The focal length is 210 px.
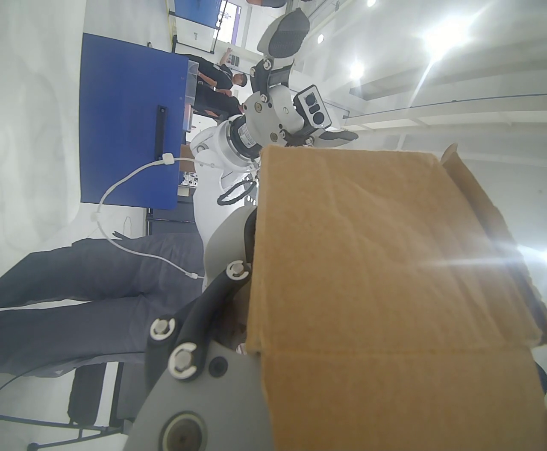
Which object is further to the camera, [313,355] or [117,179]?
[117,179]

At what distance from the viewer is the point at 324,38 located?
4.944 m

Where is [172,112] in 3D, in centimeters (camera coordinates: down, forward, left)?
(-29.6, 52.7, 24.4)

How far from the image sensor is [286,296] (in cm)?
6.2

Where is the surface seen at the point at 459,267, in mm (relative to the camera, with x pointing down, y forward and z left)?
(15, 68, -67)

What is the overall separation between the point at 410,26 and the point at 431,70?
921 millimetres

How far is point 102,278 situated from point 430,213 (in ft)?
3.043

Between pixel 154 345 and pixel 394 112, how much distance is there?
6.228m

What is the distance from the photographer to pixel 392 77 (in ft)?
14.591

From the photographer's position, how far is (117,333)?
64.6 centimetres

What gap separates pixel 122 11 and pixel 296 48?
127.16 inches

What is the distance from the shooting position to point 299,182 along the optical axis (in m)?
0.082

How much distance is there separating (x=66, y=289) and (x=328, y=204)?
0.996 m

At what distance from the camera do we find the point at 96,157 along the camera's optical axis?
0.491 metres

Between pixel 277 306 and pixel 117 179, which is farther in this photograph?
pixel 117 179

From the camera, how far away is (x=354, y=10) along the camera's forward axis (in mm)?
4029

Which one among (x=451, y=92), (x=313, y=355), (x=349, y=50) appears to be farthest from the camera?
(x=349, y=50)

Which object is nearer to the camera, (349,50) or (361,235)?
(361,235)

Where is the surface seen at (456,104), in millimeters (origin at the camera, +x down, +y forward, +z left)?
(-2389, 3738, -3772)

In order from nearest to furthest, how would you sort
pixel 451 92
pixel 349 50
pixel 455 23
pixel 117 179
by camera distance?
pixel 117 179 < pixel 455 23 < pixel 451 92 < pixel 349 50

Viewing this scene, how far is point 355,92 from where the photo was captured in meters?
5.320

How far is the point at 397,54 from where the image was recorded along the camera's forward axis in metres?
4.036

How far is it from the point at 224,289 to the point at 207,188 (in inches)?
11.95
